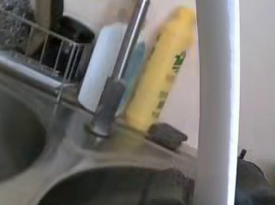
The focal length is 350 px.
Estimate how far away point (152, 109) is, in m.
0.523
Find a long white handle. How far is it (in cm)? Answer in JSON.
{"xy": [214, 82], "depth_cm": 7.2}
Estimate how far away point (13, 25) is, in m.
0.486
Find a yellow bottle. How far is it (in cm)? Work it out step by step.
Pixel: (159, 60)
Edges: (134, 127), (190, 8)
Size in pixels = sqrt((190 - 134)^2 + (127 - 8)^2) = 132 px
Physical size ≈ 18.9 cm
Depth = focal length * physical size / size in pixels = 350 * 18.9 / 132 = 50.1 cm
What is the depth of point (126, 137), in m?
0.496
